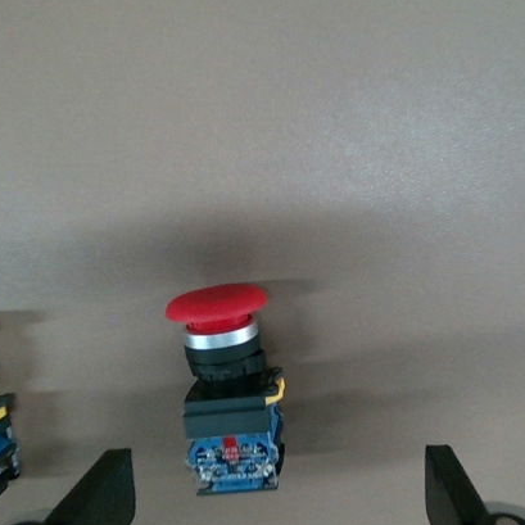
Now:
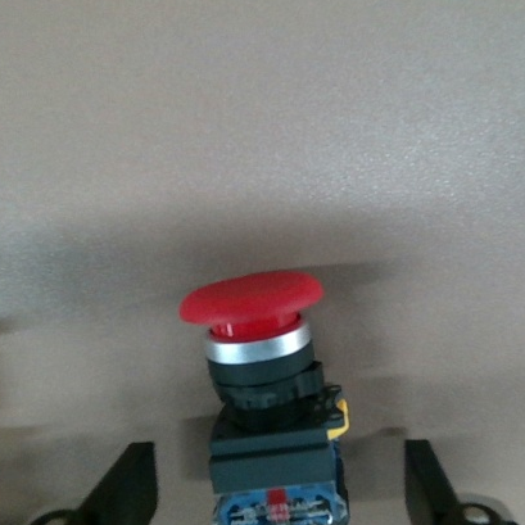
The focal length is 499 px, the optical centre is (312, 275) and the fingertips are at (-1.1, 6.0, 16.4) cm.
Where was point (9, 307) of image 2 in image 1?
[43, 303]
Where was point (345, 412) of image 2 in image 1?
[281, 385]
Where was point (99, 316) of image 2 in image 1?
[109, 311]
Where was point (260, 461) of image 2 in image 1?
[218, 417]
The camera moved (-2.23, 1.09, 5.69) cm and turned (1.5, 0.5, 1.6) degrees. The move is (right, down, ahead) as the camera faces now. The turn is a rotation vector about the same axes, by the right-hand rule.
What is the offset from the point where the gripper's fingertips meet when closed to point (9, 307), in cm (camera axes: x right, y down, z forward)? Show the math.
In image 1: (43, 303)
Lens distortion: small
With the camera's turn undone = (43, 303) rotated by (-1.5, -0.5, -1.6) degrees = (38, 324)
Parallax in x = 38 - 9 = 29 px
Pixels from centre = 38 - 312 = -274 px
Depth = (focal length × move right - pixels from centre × move ahead) / parallax = (499 × (-2.23) - (-274) × 5.69) / 29 = (-1112.77 - (-1559.06)) / 29 = 446.29 / 29 = 15.4 cm
Right of the camera = (x - centre x) × depth / focal length = (9 - 312) × 15.4 / 499 = -9.4 cm
Down from the camera = (y - centre y) × depth / focal length = (307 - 275) × 15.4 / 499 = 1.0 cm
Offset = (right, down, depth) - fingertips = (-9.4, 1.0, 15.4) - (-1.1, 6.0, 16.4) = (-8.3, -5.0, -1.0) cm
Between the fingers? no
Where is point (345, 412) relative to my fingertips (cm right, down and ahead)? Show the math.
In image 1: (281, 385)
Lens distortion: small
With the camera's turn undone = (281, 385) rotated by (-1.5, -0.5, -1.6) degrees = (280, 400)
Parallax in x = 280 - 345 = -65 px
Pixels from centre = 280 - 312 = -32 px
Depth = (focal length × move right - pixels from centre × move ahead) / parallax = (499 × (-2.23) - (-32) × 5.69) / (-65) = (-1112.77 - (-182.08)) / (-65) = -930.69 / (-65) = 14.3 cm
Right of the camera = (x - centre x) × depth / focal length = (345 - 312) × 14.3 / 499 = 0.9 cm
Down from the camera = (y - centre y) × depth / focal length = (412 - 275) × 14.3 / 499 = 3.9 cm
Offset = (right, down, depth) - fingertips = (0.9, 3.9, 14.3) - (-1.1, 6.0, 16.4) = (2.0, -2.1, -2.1) cm
Between the fingers? no
